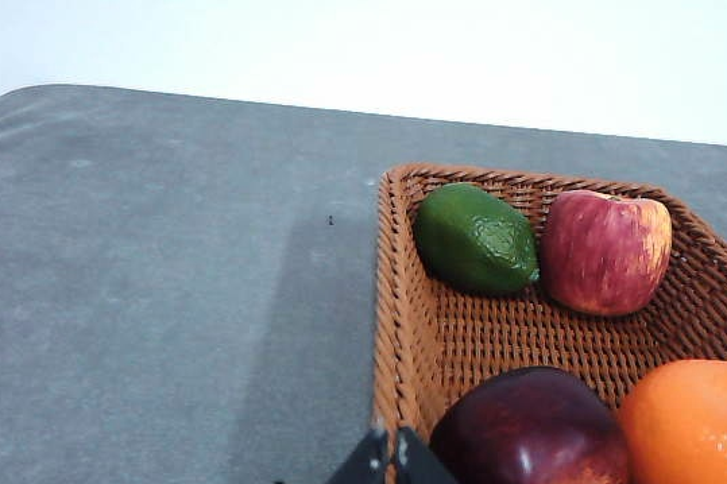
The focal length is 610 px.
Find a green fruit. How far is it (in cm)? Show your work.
Position in the image: (474, 239)
Opposite edges: (476, 186), (476, 293)
Apparent size = 293 - 186 = 107 px
Physical size ≈ 6.4 cm
Depth = focal length · physical size / apparent size = 610 · 6.4 / 107 = 36.5 cm
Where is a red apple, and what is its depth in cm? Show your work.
Position in the image: (604, 243)
Opposite edges: (596, 313), (612, 195)
Apparent size = √((612 - 596)² + (313 - 195)²) = 119 px
Physical size ≈ 6.5 cm
Depth = focal length · physical size / apparent size = 610 · 6.5 / 119 = 33.3 cm
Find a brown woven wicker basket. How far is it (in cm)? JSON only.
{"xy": [443, 340], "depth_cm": 33.3}
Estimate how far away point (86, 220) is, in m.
0.43
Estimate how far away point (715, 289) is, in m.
0.33
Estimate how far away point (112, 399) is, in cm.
28.8
